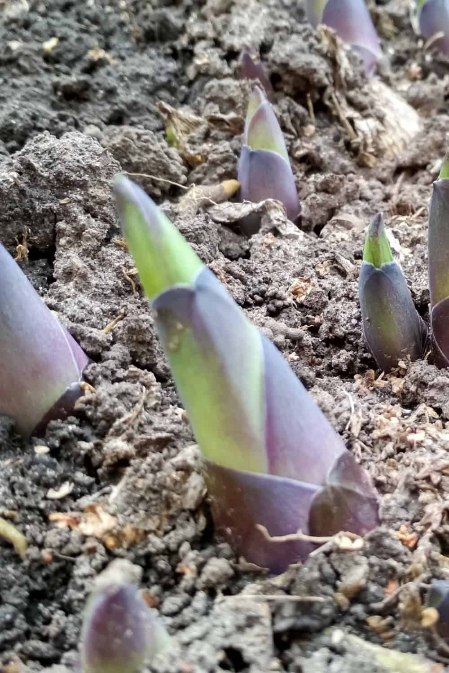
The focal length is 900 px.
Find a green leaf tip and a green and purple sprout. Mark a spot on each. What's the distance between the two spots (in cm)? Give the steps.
Green leaf tip: at (153, 241), depth ≈ 14.7 cm
Green and purple sprout: at (244, 405), depth ≈ 15.6 cm
Offset across the image ≈ 3.1 cm
Depth offset = 15.6 - 14.7 = 0.9 cm
Distance = sqrt(offset across the image^2 + depth offset^2) = sqrt(3.1^2 + 0.9^2) = 3.2 cm
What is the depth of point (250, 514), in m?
0.164
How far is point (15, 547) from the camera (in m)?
0.171
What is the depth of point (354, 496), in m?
0.167
